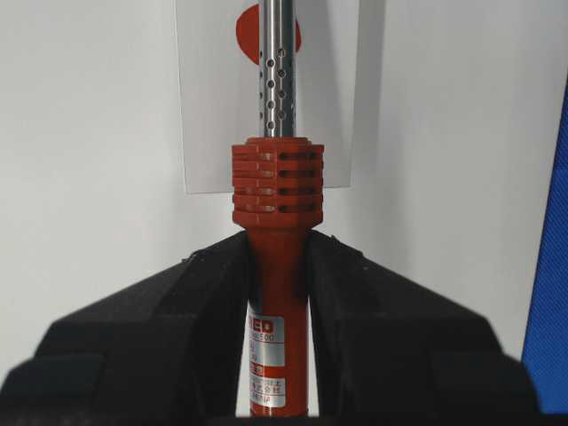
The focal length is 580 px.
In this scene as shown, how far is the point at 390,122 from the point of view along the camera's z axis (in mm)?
208

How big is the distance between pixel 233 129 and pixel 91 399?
133 millimetres

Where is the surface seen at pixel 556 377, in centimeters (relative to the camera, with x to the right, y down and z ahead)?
(12.6, 7.1, 26.3)

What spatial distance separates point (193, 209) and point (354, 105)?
69mm

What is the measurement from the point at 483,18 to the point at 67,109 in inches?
5.70

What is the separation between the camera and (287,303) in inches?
5.99

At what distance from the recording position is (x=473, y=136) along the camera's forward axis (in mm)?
214

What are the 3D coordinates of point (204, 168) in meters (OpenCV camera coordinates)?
(-0.025, -0.018, 0.192)

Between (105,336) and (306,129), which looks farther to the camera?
(306,129)

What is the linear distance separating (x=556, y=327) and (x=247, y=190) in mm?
174

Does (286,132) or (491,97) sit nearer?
(286,132)

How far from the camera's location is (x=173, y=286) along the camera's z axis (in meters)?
0.100

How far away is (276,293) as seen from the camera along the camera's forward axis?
0.152 m

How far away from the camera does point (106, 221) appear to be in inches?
8.15

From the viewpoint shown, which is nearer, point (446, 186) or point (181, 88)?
point (181, 88)

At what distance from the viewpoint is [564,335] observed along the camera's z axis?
255mm

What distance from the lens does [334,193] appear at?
0.704 ft
